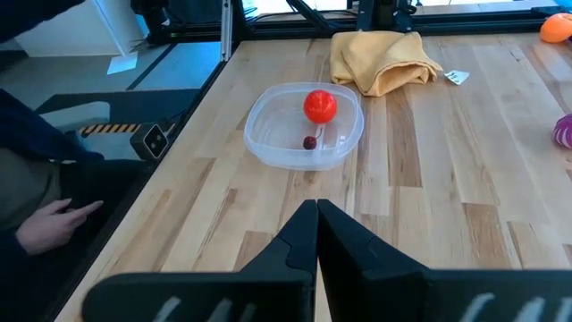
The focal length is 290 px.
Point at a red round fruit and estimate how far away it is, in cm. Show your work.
Pixel: (320, 105)
Edge pixels: (320, 89), (320, 122)
Size in pixels = 122 − 89 = 33 px
Real size ≈ 5.3 cm
Depth = focal length × real size / size in pixels = 290 × 5.3 / 33 = 46.6 cm
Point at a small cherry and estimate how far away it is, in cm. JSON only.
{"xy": [310, 141], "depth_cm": 45.1}
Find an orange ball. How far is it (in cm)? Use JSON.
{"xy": [557, 26], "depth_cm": 58.7}
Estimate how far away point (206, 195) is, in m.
0.423
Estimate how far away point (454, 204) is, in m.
0.369
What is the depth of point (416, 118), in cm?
49.0
